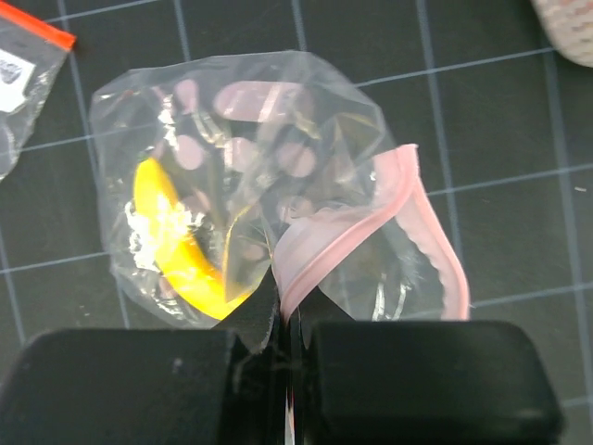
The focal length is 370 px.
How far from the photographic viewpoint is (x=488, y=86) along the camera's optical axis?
31.9 cm

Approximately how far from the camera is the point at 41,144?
331 mm

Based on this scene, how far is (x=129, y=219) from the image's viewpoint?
0.32m

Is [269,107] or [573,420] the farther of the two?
[573,420]

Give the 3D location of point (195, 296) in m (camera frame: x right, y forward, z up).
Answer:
(-0.080, 0.284, -0.056)

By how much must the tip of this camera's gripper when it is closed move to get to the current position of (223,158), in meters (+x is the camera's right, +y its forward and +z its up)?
(-0.057, 0.152, 0.072)

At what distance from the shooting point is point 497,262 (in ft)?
1.08

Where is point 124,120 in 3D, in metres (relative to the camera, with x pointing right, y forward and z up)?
(-0.153, 0.320, 0.092)

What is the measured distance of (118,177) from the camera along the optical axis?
32.4cm

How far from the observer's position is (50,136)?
0.33 meters

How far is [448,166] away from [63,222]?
35.7 cm

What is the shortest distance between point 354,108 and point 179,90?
0.504ft

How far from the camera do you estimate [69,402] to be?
1.18 inches

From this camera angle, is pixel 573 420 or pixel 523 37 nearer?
pixel 523 37

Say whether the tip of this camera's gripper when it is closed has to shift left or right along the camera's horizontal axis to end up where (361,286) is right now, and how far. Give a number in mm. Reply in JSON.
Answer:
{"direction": "right", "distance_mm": 60}

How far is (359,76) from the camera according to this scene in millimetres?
321

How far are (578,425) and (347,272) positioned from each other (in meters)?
0.27

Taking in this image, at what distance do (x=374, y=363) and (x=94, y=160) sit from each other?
0.36 meters

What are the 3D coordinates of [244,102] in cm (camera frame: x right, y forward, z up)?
(-4.5, 31.1, 10.4)

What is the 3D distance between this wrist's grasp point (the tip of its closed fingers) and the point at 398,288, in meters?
0.21

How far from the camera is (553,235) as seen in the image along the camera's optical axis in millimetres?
326

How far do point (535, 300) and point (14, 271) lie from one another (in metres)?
0.49

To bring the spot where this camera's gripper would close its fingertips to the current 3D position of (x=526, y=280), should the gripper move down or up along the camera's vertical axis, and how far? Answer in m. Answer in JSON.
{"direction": "down", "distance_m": 0.033}

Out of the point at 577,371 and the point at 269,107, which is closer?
the point at 269,107
